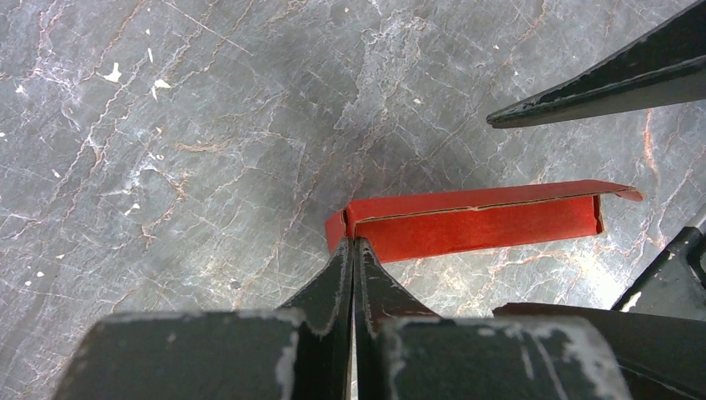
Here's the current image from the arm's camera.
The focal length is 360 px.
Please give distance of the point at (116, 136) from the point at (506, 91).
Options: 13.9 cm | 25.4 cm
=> 25.4 cm
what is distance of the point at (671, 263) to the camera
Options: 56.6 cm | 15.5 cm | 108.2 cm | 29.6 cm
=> 29.6 cm
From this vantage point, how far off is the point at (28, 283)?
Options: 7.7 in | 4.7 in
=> 7.7 in
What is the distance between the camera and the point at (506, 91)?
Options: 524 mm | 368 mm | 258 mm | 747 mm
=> 258 mm
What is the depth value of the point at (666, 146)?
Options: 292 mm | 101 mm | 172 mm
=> 292 mm
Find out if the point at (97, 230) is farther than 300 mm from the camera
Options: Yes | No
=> No
